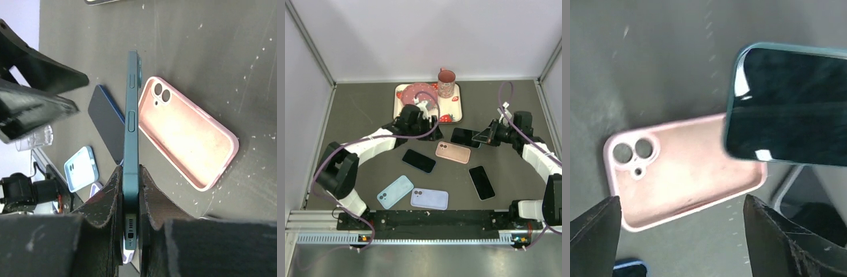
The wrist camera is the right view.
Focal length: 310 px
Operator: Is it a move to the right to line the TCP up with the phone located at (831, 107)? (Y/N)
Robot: Y
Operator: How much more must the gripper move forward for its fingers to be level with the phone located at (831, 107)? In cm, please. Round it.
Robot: about 6 centimetres
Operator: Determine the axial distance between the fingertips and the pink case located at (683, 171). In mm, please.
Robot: about 86 millimetres
